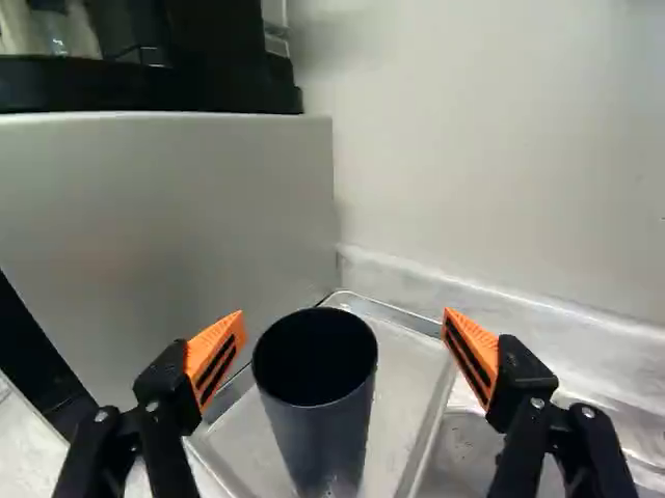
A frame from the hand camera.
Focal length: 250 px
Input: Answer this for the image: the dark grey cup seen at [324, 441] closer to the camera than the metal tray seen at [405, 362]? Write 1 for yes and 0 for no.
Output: 1
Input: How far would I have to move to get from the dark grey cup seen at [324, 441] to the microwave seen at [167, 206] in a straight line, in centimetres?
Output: 21.0cm
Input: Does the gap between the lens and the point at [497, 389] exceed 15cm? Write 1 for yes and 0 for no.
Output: 0
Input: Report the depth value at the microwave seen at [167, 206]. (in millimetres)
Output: 202mm
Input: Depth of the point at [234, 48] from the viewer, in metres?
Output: 0.245m
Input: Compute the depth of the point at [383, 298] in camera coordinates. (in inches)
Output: 18.6in
